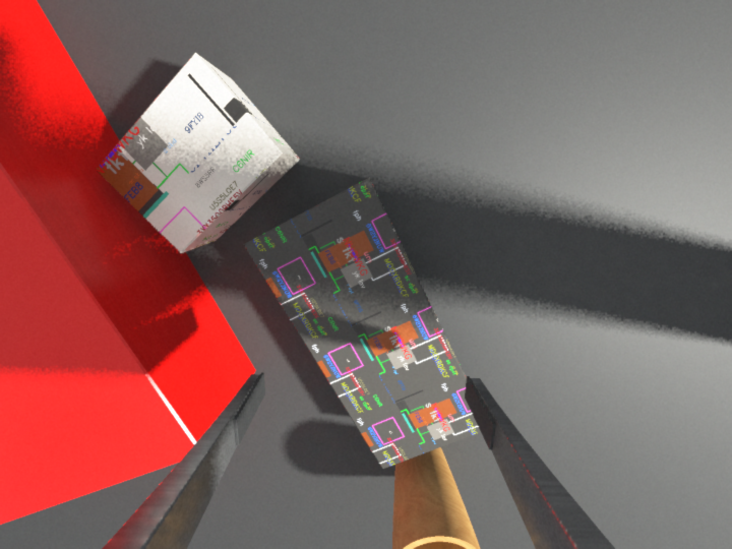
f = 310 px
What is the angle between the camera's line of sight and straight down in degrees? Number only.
16
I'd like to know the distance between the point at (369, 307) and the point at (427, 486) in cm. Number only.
13
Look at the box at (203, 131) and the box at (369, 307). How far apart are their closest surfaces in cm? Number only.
2
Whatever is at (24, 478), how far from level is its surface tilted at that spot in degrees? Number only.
0
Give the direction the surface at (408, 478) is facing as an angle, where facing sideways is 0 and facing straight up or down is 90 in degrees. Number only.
6
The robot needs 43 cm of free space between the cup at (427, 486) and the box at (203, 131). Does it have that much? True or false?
false
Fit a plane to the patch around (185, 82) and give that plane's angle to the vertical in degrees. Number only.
90
